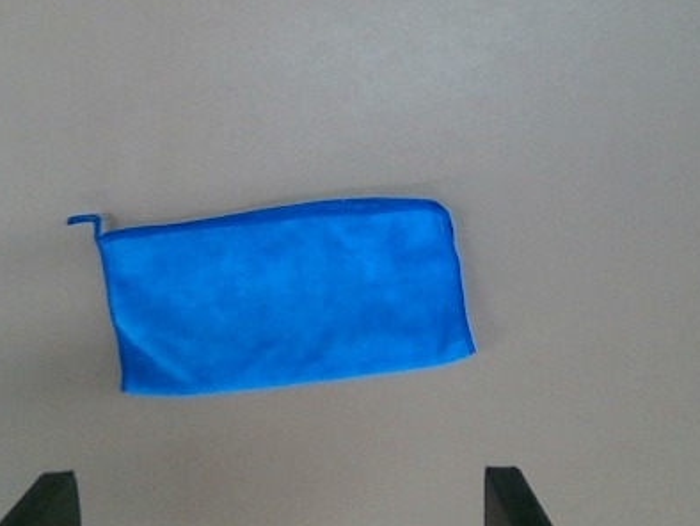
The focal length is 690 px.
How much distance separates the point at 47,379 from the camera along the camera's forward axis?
0.581 m

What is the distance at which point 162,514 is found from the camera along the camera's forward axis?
610 mm

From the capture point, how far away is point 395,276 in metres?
0.571

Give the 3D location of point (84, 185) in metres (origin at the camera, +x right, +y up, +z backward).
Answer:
(-0.216, 0.063, -0.549)

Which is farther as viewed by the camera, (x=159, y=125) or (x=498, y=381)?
(x=498, y=381)

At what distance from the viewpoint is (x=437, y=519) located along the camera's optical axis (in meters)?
0.621

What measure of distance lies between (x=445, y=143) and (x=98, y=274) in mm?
305

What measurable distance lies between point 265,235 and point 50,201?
178mm

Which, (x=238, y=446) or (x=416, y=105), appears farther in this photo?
(x=238, y=446)

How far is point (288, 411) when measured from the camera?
595mm

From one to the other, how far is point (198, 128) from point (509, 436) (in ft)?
1.218

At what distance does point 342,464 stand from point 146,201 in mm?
281

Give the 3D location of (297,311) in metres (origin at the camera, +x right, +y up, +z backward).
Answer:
(-0.044, -0.040, -0.575)

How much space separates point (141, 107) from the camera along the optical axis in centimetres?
53.9

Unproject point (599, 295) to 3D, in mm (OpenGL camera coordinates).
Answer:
(209, -27, -586)

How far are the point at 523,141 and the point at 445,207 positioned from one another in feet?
0.269

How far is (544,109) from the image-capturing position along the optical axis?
55.2cm

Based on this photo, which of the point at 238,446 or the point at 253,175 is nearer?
the point at 253,175

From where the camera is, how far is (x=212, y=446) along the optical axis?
0.599 meters

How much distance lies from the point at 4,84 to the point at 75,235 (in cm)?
13.2

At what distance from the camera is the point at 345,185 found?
560 millimetres
